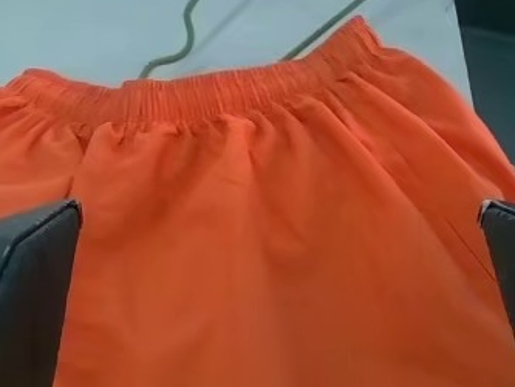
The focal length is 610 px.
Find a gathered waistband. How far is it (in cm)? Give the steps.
Location: (234, 92)
Endpoints: (41, 107), (383, 52)
Apparent span = sqrt((383 - 41)**2 + (107 - 52)**2) = 346 px
True span ~ 19.9 cm
Depth = focal length * true span / apparent span = 610 * 19.9 / 346 = 35.1 cm
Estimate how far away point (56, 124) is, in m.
0.35
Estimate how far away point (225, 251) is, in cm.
29.7
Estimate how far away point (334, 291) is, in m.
0.28
